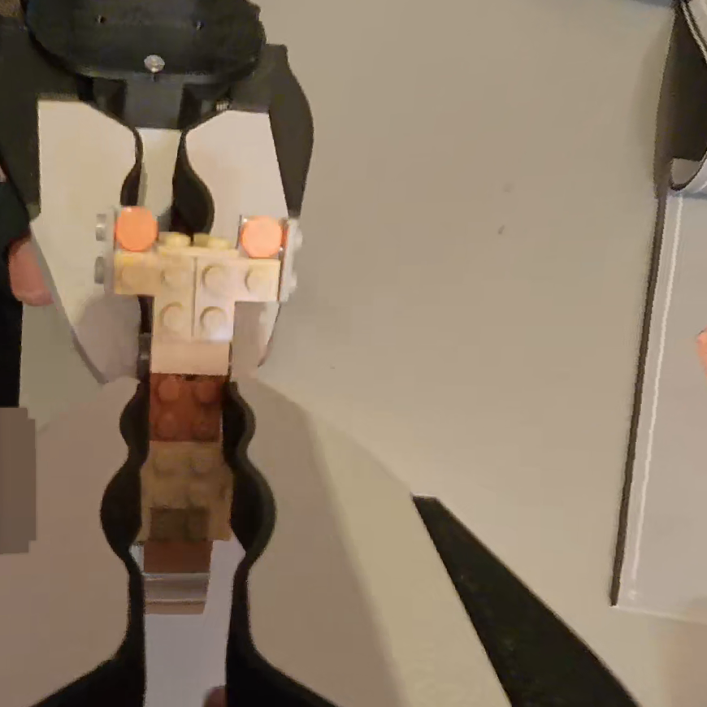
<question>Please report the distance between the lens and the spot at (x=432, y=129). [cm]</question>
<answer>34 cm</answer>
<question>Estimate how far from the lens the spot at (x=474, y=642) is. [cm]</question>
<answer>8 cm</answer>
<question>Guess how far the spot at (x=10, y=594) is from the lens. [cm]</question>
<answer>7 cm</answer>
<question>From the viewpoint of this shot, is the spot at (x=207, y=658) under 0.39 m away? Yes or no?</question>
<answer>Yes</answer>
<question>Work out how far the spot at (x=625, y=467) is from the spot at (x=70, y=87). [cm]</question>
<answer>27 cm</answer>
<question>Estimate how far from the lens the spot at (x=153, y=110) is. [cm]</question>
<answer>20 cm</answer>
